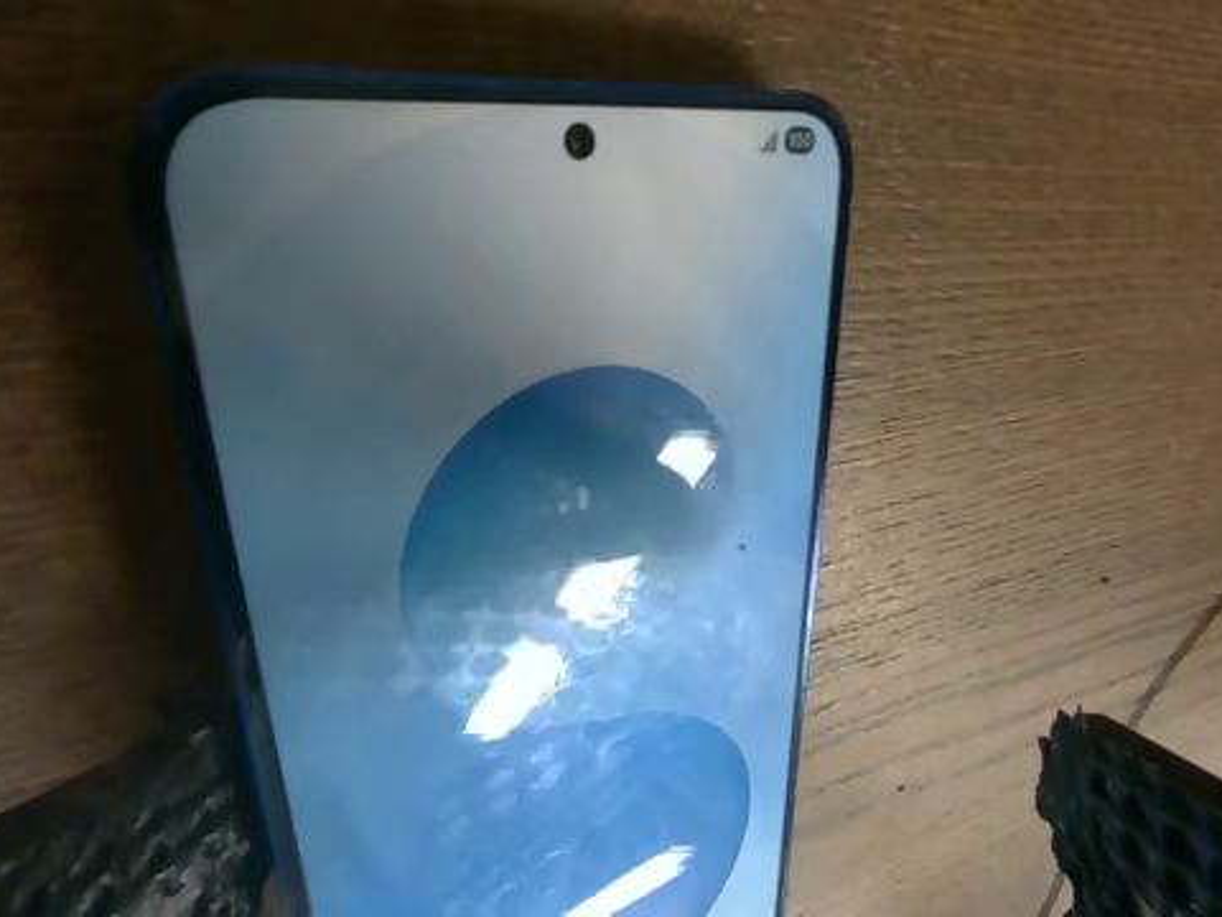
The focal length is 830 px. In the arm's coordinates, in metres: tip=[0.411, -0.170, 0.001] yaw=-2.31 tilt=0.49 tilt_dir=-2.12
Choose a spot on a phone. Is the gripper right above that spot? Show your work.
Phone: at (500, 271)
Where the gripper would land: (637, 706)
Error right in the image ~ -0.014 m
Error up in the image ~ 0.054 m
Image right, in the arm's axes = (cos(yaw), sin(yaw)) = (cos(-2.31), sin(-2.31)) = (-0.674, -0.739)
Image up, in the arm's axes = (-sin(yaw), cos(yaw)) = (0.739, -0.674)
Move = error right * image right + error up * image up = -0.014 * (-0.674, -0.739) + 0.054 * (0.739, -0.674) = (0.049, -0.026) m
Goal = tip + move = (0.411, -0.170) + (0.049, -0.026) = (0.460, -0.196) m
Length of the move = sqrt(0.049**2 + (-0.026)**2) = 0.055 m
Lined up (within 0.02 m)? 0.055 >= 0.02, so no
